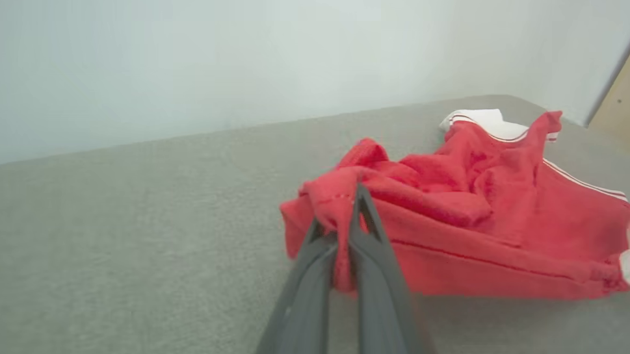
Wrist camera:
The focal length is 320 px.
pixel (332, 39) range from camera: 58.8 centimeters.
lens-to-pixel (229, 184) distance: 30.3 centimeters.
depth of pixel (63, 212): 26.2 centimeters.
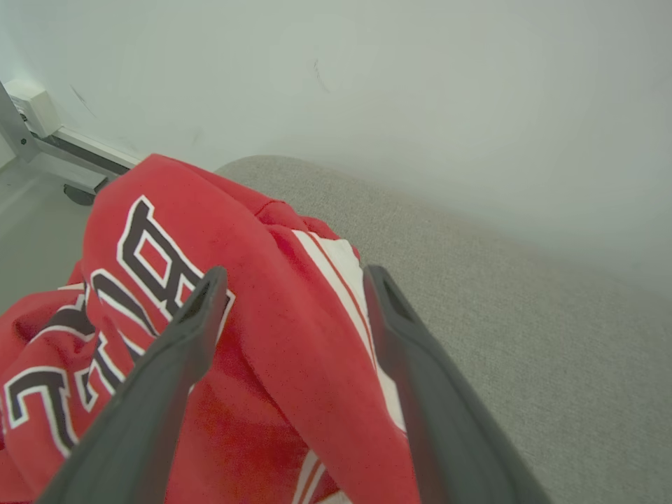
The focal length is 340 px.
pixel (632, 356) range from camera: 26.7 centimeters.
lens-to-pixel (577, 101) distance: 36.8 centimeters.
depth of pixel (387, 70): 39.4 centimeters.
